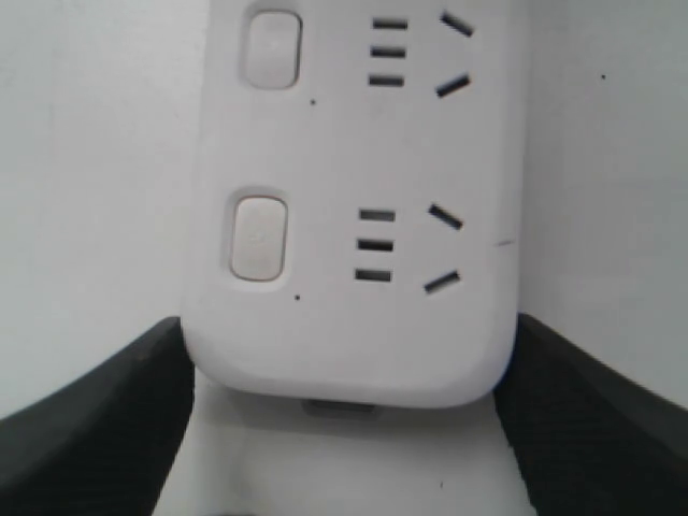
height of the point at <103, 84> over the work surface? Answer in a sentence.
Its height is 0.0 cm.
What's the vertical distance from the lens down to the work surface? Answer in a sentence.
It's 13.9 cm up.
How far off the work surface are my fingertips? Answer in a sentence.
I'd estimate 1.7 cm.
